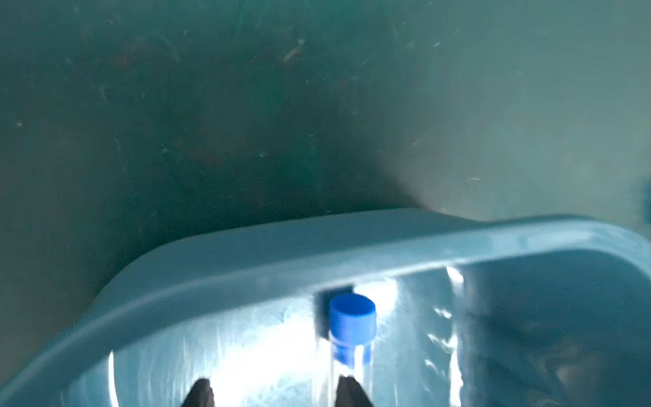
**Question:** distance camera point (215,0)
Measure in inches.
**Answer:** 4.2 in.

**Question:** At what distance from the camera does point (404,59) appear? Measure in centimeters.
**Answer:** 13.4 cm.

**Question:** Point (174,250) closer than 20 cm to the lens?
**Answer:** Yes.

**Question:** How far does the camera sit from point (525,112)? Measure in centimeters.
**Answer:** 15.8 cm.

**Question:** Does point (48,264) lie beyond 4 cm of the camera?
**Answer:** Yes.

